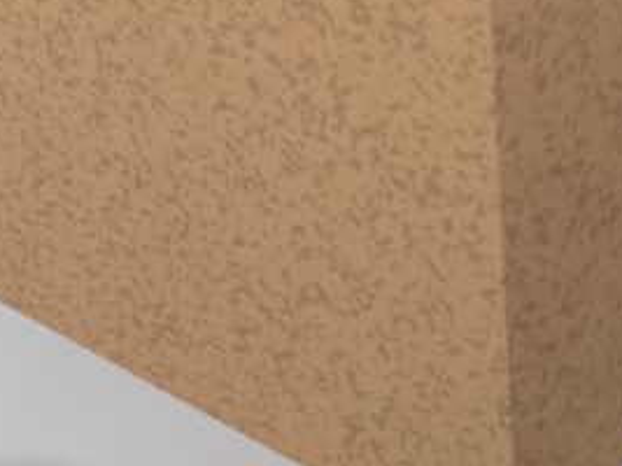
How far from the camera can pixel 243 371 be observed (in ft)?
1.488

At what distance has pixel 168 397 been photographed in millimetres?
488

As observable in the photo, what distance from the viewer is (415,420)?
411 millimetres

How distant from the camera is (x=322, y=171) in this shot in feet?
1.249
